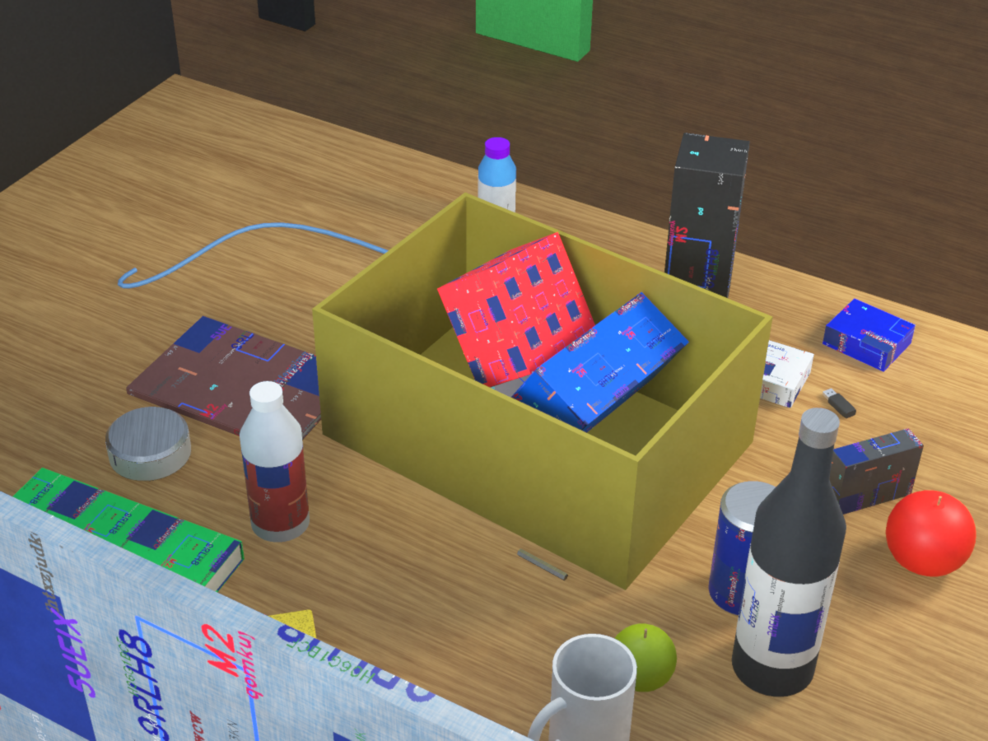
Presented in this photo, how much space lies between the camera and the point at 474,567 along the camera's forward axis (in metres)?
1.517

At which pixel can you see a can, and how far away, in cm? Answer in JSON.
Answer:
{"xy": [148, 444], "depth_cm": 159.6}

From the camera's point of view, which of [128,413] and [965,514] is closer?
[965,514]

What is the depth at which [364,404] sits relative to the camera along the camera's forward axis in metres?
1.587

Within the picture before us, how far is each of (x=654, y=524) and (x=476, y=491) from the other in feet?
0.606

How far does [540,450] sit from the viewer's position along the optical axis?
1.459 m

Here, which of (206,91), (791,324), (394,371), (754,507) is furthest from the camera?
(206,91)

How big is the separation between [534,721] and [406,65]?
114.89 inches

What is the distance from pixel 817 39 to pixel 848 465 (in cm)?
280.5

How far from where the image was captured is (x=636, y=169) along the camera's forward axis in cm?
361.7

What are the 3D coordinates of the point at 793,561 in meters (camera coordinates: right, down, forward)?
(0.248, 0.159, 1.288)

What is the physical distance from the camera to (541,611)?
147.5cm

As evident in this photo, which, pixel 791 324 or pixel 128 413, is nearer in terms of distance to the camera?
pixel 128 413

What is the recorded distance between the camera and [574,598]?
1488 mm

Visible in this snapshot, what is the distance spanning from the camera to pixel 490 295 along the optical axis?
1490mm

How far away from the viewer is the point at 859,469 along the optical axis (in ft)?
5.050

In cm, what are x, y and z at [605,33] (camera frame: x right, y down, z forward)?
(29.6, -89.6, 412.5)

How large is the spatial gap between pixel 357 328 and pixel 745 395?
39.8 centimetres
